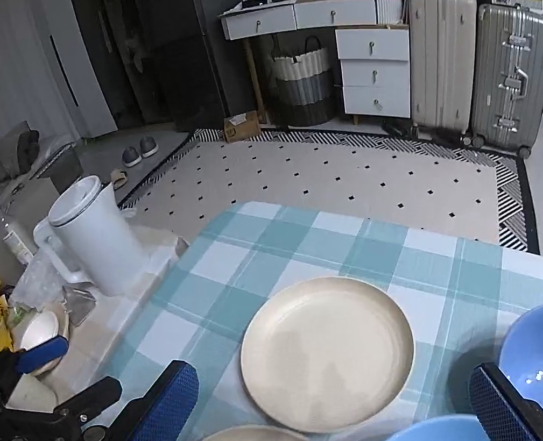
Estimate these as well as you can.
Of the white pitcher located at (92, 235) and the point at (465, 73), the more remote from the camera is the point at (465, 73).
The estimated depth of the point at (83, 156) from the camera is 3.31 metres.
Out of the point at (255, 126) and the point at (348, 161), closest to the camera is the point at (348, 161).
